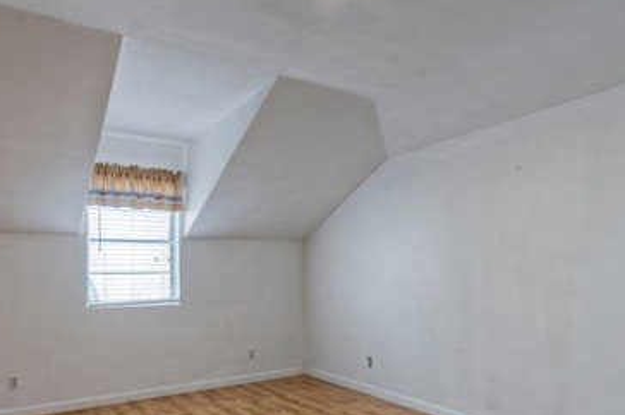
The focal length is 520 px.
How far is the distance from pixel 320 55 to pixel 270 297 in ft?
10.9

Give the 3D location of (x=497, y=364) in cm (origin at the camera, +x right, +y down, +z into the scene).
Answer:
(136, 115, 357)

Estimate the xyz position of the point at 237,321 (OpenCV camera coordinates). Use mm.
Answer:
(-795, 1264, 5734)

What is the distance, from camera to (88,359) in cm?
494

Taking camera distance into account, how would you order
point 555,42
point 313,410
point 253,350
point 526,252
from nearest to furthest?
1. point 555,42
2. point 526,252
3. point 313,410
4. point 253,350

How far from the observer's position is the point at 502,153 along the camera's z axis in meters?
3.71

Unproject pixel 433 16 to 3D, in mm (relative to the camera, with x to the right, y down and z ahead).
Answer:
(635, -974, 2733)

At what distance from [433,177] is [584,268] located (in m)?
1.60

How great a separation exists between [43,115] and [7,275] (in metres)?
1.90

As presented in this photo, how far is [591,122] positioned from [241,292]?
3.97 metres

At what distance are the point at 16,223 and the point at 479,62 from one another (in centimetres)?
388

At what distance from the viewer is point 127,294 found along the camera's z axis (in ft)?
17.4

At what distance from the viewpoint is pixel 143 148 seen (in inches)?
216

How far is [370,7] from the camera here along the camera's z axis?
8.86 feet

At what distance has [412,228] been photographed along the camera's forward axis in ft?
14.9

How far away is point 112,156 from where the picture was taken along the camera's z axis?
534 centimetres

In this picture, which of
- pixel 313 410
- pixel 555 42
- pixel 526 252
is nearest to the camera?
pixel 555 42

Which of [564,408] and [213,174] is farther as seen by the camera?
[213,174]

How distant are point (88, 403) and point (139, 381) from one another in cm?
47

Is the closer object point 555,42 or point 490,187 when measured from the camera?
point 555,42

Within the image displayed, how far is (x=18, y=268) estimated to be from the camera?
480 centimetres

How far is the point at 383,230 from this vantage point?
4911 millimetres
